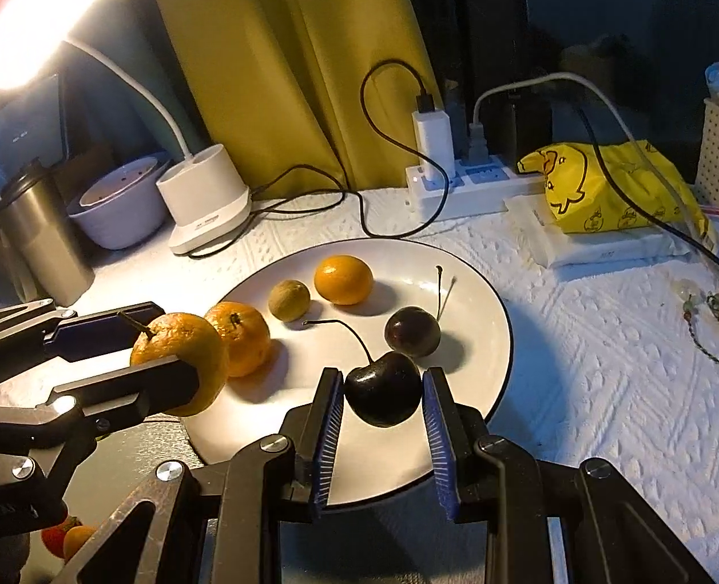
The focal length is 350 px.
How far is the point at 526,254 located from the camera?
23.5 cm

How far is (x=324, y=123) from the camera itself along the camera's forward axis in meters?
0.33

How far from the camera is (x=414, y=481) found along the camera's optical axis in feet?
0.36

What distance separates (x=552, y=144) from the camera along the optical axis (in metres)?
0.23

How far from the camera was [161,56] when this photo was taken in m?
0.29

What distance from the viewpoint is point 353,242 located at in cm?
24.1

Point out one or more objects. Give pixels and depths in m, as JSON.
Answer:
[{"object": "small round orange fruit", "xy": [342, 280], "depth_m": 0.213}, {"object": "plate", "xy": [476, 311], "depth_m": 0.183}, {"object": "power strip", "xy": [467, 186], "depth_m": 0.278}, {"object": "dark cherry", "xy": [382, 389], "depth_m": 0.116}, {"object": "yellow bag", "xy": [586, 196], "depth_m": 0.190}, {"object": "small greenish fruit", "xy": [288, 299], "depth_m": 0.216}]

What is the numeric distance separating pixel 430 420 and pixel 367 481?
0.05 metres

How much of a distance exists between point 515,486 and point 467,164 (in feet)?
0.98

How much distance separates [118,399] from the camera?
0.09 metres

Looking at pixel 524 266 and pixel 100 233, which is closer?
pixel 524 266

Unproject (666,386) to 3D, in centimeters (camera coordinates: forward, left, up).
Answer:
(13.1, -16.3, -5.3)

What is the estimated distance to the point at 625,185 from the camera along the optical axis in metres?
0.18

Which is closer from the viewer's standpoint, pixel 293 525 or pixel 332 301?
pixel 293 525

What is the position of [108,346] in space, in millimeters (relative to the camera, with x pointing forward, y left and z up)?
(127, 112, -25)

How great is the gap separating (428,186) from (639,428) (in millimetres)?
244

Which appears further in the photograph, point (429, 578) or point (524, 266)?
point (524, 266)

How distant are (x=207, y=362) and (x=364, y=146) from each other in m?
0.28
